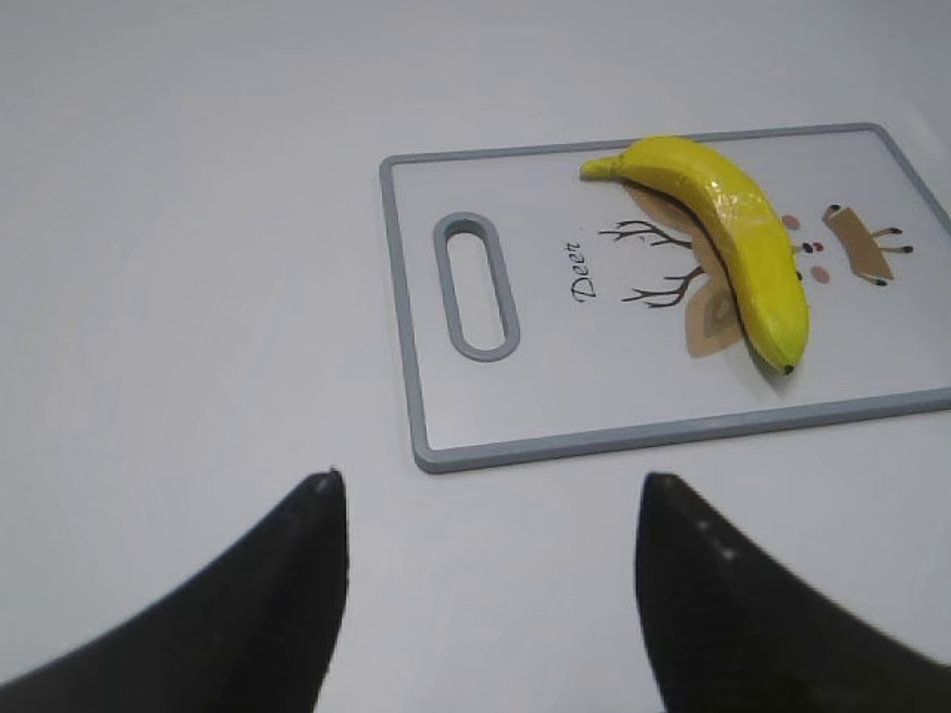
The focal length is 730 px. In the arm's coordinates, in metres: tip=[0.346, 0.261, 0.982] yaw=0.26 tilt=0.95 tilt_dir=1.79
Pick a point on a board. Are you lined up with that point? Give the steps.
Board: pixel (621, 352)
Where the gripper would land if lowered vertically: below the image
Offset right in the image ≈ 0.090 m
Offset up in the image ≈ 0.180 m
Image right, in the arm's axes = (cos(yaw), sin(yaw)) = (cos(0.26), sin(0.26)) = (0.966, 0.257)
Image up, in the arm's axes = (-sin(yaw), cos(yaw)) = (-0.257, 0.966)
Move = offset right * image right + offset up * image up = 0.090 * (0.966, 0.257) + 0.180 * (-0.257, 0.966) = (0.041, 0.197) m
New position = tip + move = (0.346, 0.261) + (0.041, 0.197) = (0.387, 0.458) m
Distance to move = sqrt(0.041^2 + 0.197^2) = 0.201 m
Lined up (within 0.02 m)? 0.201 >= 0.02, so no
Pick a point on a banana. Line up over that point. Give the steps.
Banana: pixel (685, 170)
Where the gripper would land if lowered vertically: below the image
Offset right in the image ≈ 0.135 m
Offset up in the image ≈ 0.297 m
Image right, in the arm's axes = (cos(yaw), sin(yaw)) = (cos(0.26), sin(0.26)) = (0.966, 0.257)
Image up, in the arm's axes = (-sin(yaw), cos(yaw)) = (-0.257, 0.966)
Move = offset right * image right + offset up * image up = 0.135 * (0.966, 0.257) + 0.297 * (-0.257, 0.966) = (0.054, 0.322) m
New position = tip + move = (0.346, 0.261) + (0.054, 0.322) = (0.400, 0.583) m
Distance to move = sqrt(0.054^2 + 0.322^2) = 0.326 m
Lined up to begin with (within 0.02 m)? 0.326 >= 0.02, so no
